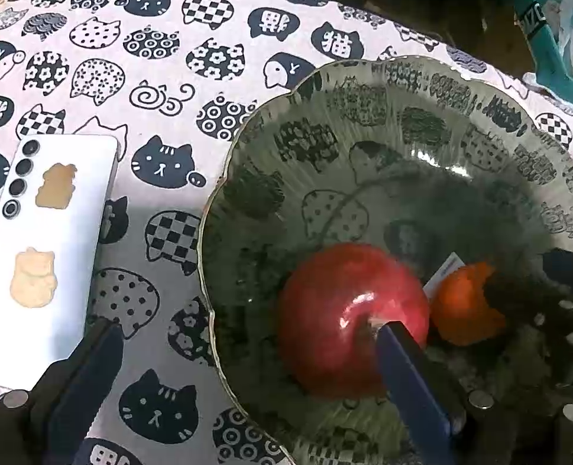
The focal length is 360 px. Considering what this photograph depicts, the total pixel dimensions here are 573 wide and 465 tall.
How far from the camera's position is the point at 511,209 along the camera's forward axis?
0.225 m

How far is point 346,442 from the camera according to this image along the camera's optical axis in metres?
0.168

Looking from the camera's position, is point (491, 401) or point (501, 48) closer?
point (491, 401)

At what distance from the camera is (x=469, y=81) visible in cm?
20.5

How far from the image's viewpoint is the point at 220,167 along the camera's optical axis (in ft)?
0.704

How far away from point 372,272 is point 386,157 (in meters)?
0.116

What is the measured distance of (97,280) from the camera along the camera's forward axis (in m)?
0.180

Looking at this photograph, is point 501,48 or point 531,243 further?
point 501,48

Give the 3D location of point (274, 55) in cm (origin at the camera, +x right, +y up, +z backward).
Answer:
(-0.6, 12.3, -23.2)

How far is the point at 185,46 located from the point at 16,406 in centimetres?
24.3

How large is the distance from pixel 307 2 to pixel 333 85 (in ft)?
0.265

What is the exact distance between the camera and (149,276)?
0.612 feet

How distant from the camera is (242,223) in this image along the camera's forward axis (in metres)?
0.199

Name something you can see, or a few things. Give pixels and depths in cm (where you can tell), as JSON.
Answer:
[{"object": "red apple", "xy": [350, 316], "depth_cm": 13.2}, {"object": "green glass bowl", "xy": [398, 103]}, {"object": "small orange", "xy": [462, 305], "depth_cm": 16.1}, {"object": "white phone", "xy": [49, 257], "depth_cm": 16.7}]

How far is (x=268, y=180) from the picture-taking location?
0.700 feet

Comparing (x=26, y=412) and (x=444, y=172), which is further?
(x=444, y=172)

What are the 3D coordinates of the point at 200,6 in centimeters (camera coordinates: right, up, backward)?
(-6.2, 17.4, -23.3)
